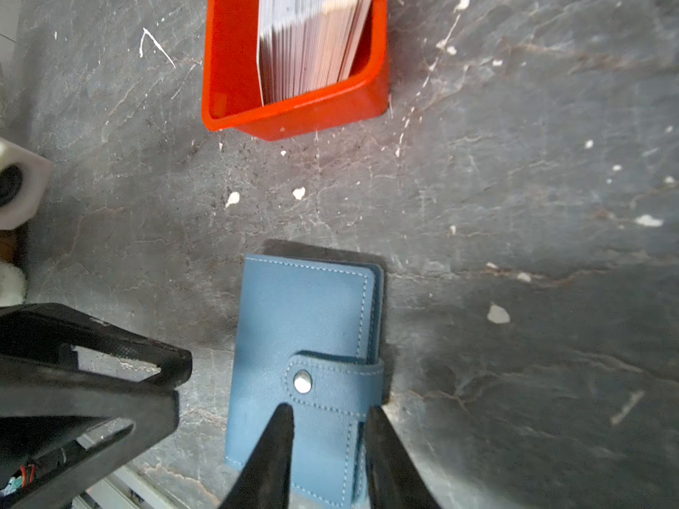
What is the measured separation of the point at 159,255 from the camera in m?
0.214

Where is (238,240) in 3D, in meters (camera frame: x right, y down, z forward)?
(-0.066, -0.008, 0.181)

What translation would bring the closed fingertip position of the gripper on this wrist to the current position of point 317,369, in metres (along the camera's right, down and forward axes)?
(-0.006, -0.002, 0.035)

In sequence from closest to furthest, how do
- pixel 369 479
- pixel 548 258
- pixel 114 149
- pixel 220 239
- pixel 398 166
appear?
pixel 369 479 → pixel 548 258 → pixel 398 166 → pixel 220 239 → pixel 114 149

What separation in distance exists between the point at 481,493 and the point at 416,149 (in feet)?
0.456

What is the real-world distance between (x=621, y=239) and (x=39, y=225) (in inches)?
19.37

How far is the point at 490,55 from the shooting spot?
126 millimetres

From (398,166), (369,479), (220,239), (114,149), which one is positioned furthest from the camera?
(114,149)

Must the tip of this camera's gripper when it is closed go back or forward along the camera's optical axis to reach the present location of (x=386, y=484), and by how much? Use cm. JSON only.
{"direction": "back", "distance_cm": 2.6}

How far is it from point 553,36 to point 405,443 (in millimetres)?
171

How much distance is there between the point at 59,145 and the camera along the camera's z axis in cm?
30.7

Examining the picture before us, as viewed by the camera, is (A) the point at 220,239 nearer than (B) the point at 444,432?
No

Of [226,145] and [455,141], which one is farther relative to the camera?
[226,145]

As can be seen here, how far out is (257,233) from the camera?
6.86 inches

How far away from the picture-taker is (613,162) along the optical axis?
106 millimetres

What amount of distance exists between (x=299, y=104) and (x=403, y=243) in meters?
0.074

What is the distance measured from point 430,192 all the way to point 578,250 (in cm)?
5.8

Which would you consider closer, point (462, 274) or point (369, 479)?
point (369, 479)

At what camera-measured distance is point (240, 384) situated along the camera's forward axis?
15.1 centimetres

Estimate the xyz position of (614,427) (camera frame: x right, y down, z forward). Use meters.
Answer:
(0.094, 0.055, 0.101)

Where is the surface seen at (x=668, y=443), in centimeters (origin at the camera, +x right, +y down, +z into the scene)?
(10.5, 5.6, 9.5)

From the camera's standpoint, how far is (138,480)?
207 millimetres

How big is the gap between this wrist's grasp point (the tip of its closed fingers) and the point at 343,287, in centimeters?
5.3

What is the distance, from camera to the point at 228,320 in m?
0.180

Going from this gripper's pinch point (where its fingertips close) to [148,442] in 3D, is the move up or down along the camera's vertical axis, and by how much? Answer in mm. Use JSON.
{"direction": "down", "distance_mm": 19}

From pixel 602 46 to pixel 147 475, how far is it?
341mm

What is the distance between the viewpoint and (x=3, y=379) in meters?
0.086
